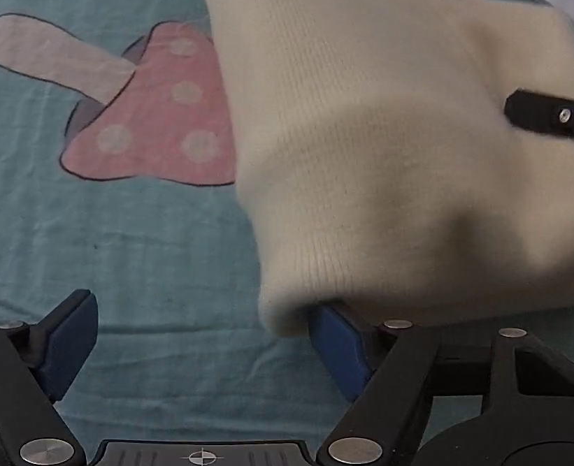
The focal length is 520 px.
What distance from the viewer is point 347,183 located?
0.158m

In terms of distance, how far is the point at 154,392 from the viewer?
0.521ft

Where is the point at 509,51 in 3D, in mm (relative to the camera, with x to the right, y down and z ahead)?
(112, -85, 229)

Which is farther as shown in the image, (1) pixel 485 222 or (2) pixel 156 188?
(2) pixel 156 188

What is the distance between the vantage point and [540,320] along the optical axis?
22.1cm

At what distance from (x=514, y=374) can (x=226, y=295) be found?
11.7 centimetres

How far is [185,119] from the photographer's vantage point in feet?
0.698

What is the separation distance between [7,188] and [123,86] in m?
0.071

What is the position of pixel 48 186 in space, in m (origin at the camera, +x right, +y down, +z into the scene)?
(-0.089, -0.016, 0.181)

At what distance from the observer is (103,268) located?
0.569ft

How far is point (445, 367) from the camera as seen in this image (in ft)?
0.314

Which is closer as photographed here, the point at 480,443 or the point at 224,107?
the point at 480,443

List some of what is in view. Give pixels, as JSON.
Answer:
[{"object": "cream knitted garment", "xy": [395, 132]}]

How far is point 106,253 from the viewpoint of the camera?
0.580ft

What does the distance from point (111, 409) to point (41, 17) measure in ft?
0.615

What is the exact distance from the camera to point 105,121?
0.202 metres

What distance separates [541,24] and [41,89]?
0.823ft

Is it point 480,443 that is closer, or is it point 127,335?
point 480,443
